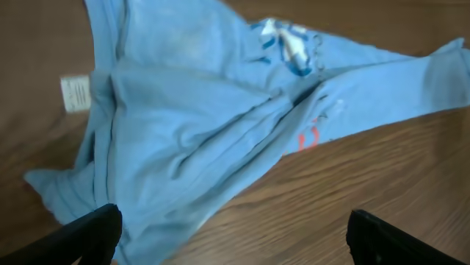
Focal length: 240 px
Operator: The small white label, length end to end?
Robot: Roughly 2.9 centimeters at its longest.
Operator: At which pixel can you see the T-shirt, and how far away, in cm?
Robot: x=183, y=132, 19.7 centimeters
